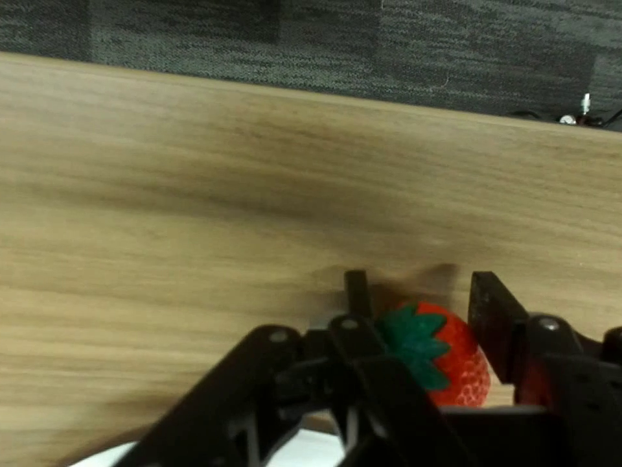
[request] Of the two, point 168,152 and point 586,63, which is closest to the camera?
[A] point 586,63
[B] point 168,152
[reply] [B] point 168,152
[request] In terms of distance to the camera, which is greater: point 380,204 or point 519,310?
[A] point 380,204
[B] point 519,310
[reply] [A] point 380,204
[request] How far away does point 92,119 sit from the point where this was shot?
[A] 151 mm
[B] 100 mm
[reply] [A] 151 mm
